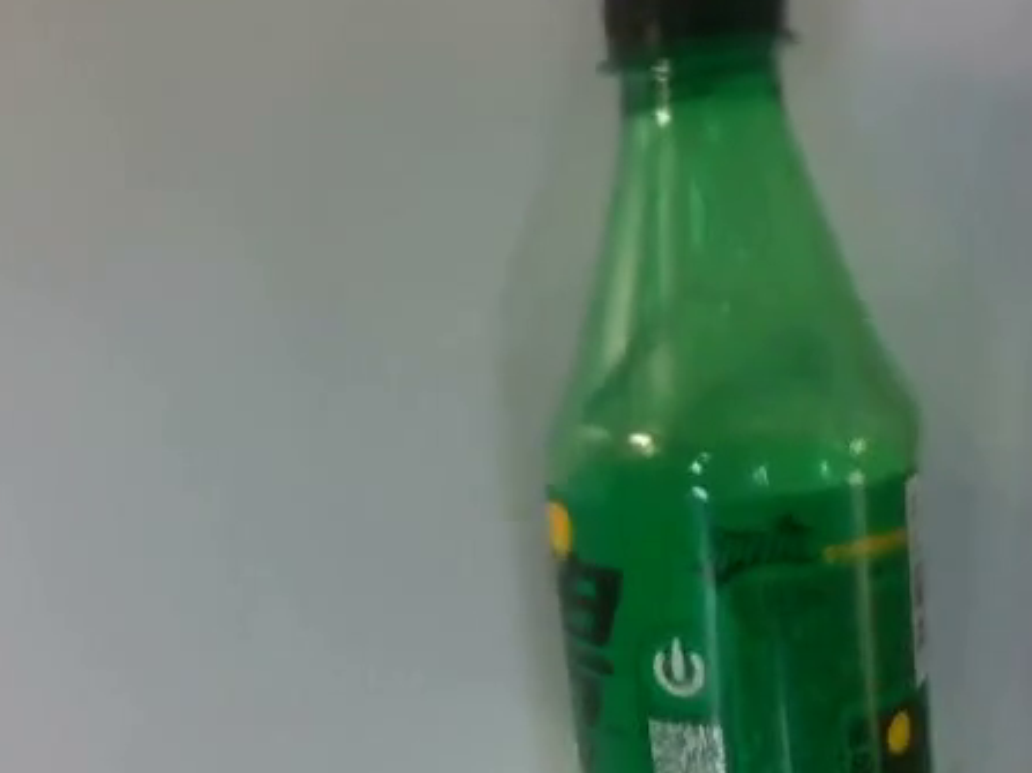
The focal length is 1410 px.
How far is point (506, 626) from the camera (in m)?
0.282
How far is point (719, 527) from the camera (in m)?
0.223
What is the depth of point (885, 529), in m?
0.228
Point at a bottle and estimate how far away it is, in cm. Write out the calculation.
Pixel: (735, 444)
Opposite edges: (551, 495), (916, 482)
Span in the image = √((916 - 551)² + (495 - 482)²) = 365 px
Actual span ≈ 5.9 cm
Distance = focal length · actual span / span in the image = 1410 · 5.9 / 365 = 22.8 cm
